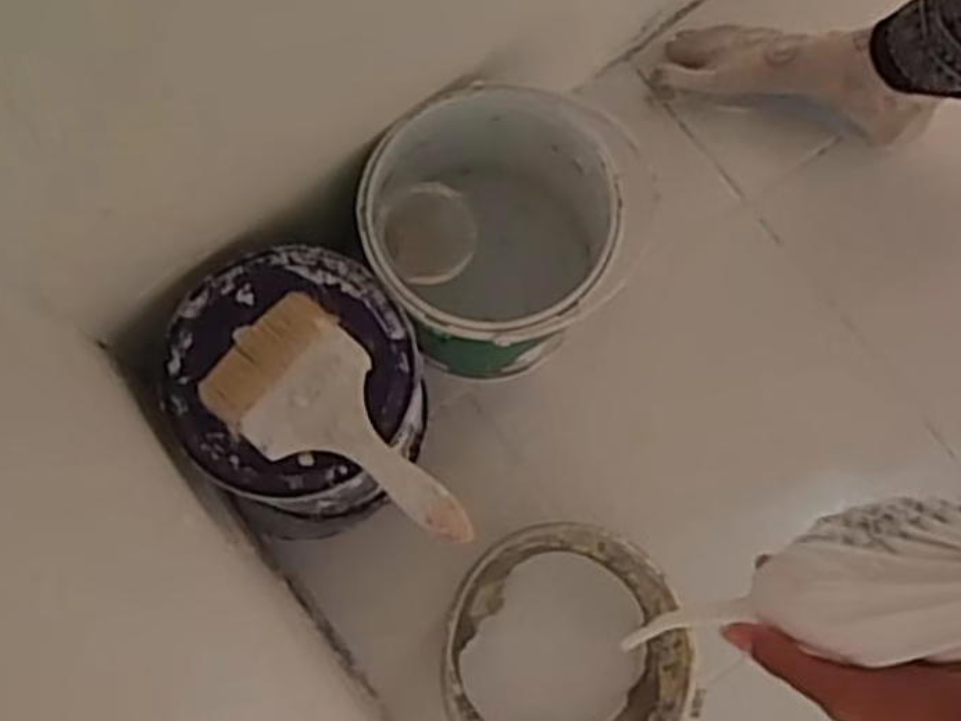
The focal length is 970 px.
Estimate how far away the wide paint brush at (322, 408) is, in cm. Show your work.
Opposite edges: (237, 330), (468, 541)
True size across the line of sight ≈ 20.2 cm
Apparent size = √((468 - 237)² + (541 - 330)²) = 313 px
Depth = focal length · true size / apparent size = 970 · 20.2 / 313 = 62.6 cm
